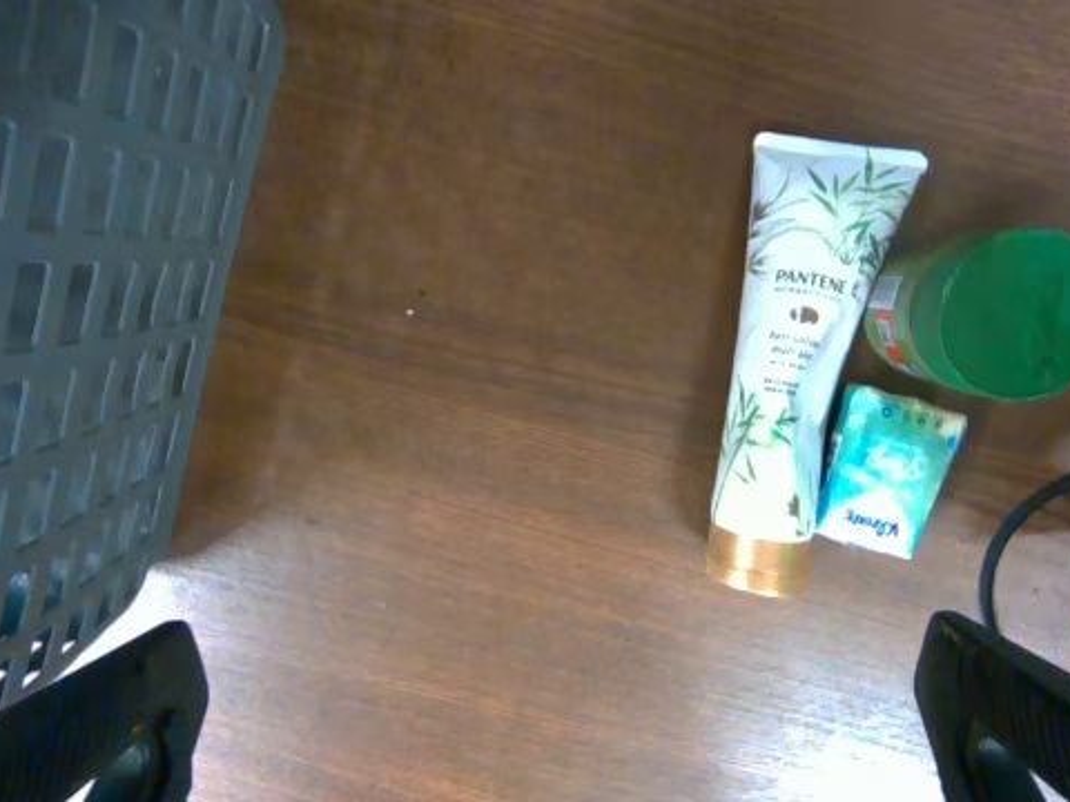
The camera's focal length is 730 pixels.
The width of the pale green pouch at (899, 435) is fifty millimetres.
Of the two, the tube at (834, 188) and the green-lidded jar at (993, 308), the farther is the tube.
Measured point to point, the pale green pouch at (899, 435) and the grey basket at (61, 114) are three hundred thirty-seven millimetres apart.
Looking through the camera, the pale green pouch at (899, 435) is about three hundred thirty-five millimetres away.
